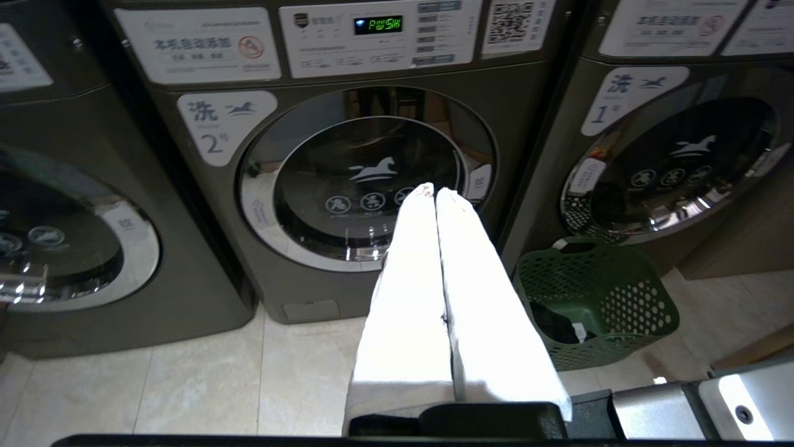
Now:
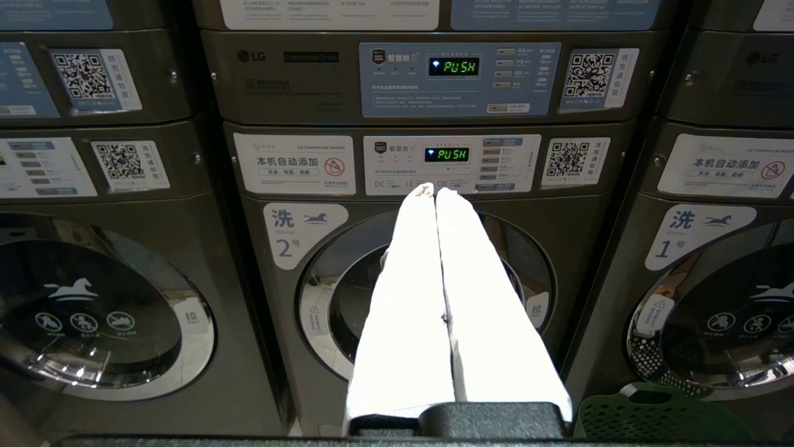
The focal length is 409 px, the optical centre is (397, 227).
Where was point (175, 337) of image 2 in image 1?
[115, 244]
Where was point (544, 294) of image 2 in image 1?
[487, 166]
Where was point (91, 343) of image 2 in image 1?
[21, 259]
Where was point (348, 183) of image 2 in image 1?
[271, 65]
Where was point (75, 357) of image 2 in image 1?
[9, 274]
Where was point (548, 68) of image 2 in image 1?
out of view
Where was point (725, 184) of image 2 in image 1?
[664, 43]
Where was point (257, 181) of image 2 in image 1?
[162, 70]
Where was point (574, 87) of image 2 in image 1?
out of view
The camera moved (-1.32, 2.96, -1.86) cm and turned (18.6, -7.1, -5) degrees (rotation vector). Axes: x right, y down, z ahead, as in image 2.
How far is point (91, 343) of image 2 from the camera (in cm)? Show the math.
Same point in image 1: (21, 259)
Lens distortion: small
With the camera's turn undone = (21, 259) rotated by (-18.6, 7.1, 5) degrees = (79, 359)
Disparity in y = 359 - 343 = 16 px
Pixels from centre = 359 - 227 = 132 px
Depth = (focal length * move down - pixels from centre * move ahead) / disparity = (409 * 2.96 - 132 * (-1.86)) / 16 = (1210.64 - (-245.52)) / 16 = 1456.16 / 16 = 91.0 cm
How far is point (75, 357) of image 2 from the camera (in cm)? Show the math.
Same point in image 1: (9, 274)
Lens distortion: small
With the camera's turn undone = (9, 274) rotated by (-18.6, 7.1, 5) degrees = (63, 373)
Disparity in y = 373 - 357 = 16 px
Pixels from centre = 373 - 227 = 146 px
Depth = (focal length * move down - pixels from centre * move ahead) / disparity = (409 * 2.96 - 146 * (-1.86)) / 16 = (1210.64 - (-271.56)) / 16 = 1482.2 / 16 = 92.6 cm
